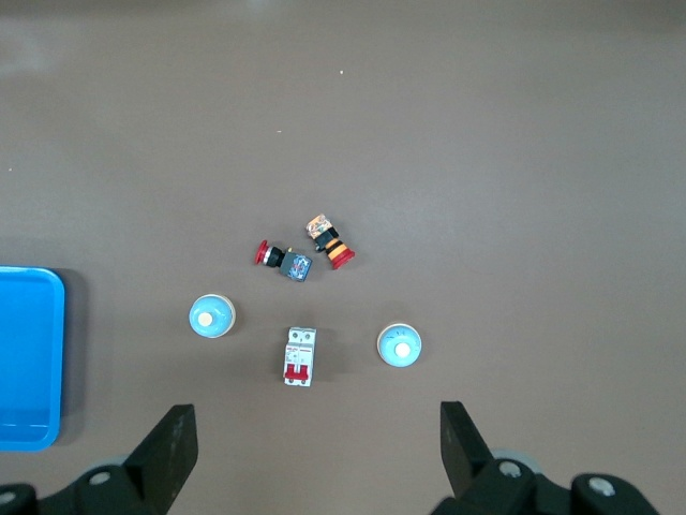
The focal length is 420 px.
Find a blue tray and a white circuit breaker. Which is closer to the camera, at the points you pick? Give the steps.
Blue tray: pixel (32, 292), depth ≈ 61.0 cm
White circuit breaker: pixel (298, 364), depth ≈ 55.3 cm
Depths: 55.3 < 61.0
Answer: white circuit breaker
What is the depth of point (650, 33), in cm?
61.7
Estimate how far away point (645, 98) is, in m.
0.618
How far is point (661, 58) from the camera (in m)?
0.618
